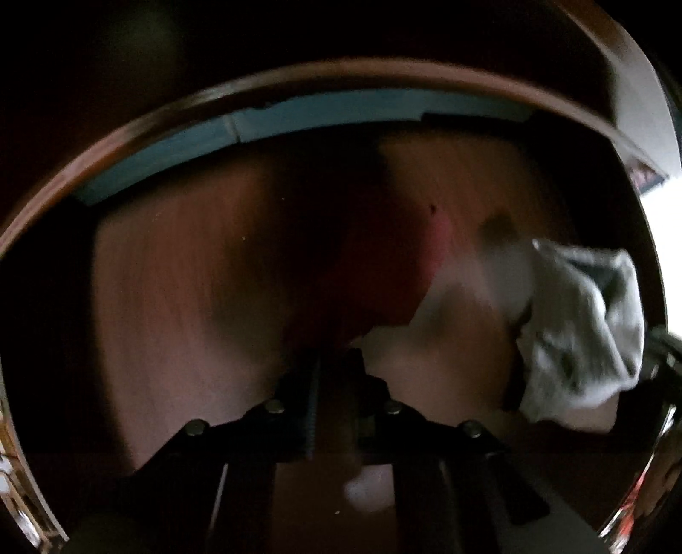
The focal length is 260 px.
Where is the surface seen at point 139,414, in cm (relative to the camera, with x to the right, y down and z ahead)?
(-11.8, 7.4, 11.2)

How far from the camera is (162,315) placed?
0.12 m

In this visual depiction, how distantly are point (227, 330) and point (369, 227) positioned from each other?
9.6 centimetres

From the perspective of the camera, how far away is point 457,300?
0.14m

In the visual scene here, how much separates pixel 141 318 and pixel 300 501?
0.462 feet

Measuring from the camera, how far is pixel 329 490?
0.12 metres

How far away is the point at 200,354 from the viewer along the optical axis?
125 millimetres

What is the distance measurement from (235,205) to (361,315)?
0.312ft

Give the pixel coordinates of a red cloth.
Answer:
(374, 277)

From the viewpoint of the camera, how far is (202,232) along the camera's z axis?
13.3 cm

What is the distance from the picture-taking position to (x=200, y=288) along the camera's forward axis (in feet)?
0.42

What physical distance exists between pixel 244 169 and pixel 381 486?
0.21 metres

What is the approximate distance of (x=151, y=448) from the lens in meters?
0.11

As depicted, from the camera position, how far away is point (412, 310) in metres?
0.14

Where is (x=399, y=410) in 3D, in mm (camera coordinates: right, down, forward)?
(21, 39, 79)
